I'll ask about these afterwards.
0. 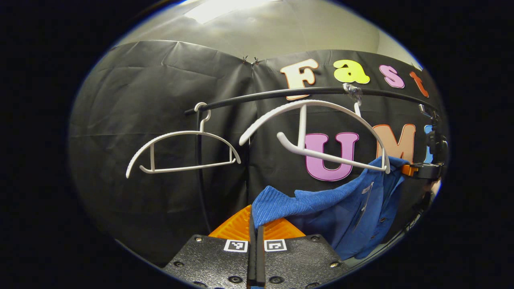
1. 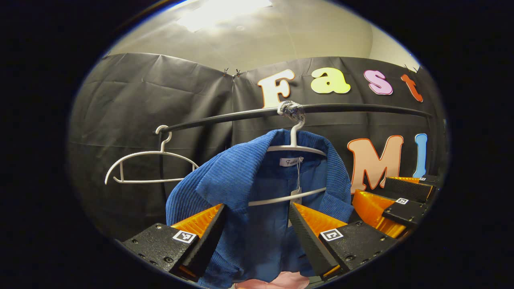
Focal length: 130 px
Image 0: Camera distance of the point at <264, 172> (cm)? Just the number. 78.7
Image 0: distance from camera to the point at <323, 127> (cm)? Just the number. 60.8
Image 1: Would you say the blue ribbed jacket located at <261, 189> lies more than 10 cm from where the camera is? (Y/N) Y
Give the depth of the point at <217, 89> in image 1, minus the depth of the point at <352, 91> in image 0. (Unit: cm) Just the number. 62.5
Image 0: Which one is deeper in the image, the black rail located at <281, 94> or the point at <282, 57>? point at <282, 57>
